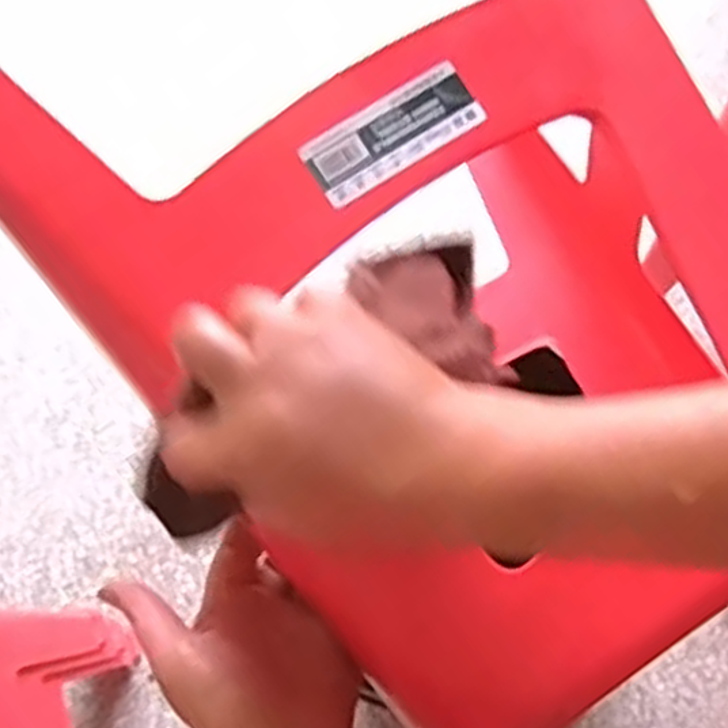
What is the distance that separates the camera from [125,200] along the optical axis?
500mm

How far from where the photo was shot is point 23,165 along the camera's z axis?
1.669 feet

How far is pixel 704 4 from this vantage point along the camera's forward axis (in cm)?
139.2

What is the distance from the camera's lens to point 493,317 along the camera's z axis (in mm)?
836

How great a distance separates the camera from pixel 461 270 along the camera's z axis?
0.609m

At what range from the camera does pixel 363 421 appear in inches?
15.25

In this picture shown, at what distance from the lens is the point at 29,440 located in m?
1.213

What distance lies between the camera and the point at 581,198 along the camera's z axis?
32.41 inches

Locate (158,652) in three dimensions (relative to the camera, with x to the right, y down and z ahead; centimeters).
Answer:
(-9.0, 13.0, 45.8)

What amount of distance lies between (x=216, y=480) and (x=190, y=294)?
104 mm

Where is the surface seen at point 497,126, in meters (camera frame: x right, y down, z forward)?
(0.066, -0.111, 0.501)

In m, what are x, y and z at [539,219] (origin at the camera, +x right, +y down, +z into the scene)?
(0.145, -0.114, 0.838)

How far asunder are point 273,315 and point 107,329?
0.121 metres

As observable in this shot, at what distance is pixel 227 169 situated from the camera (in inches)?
19.64
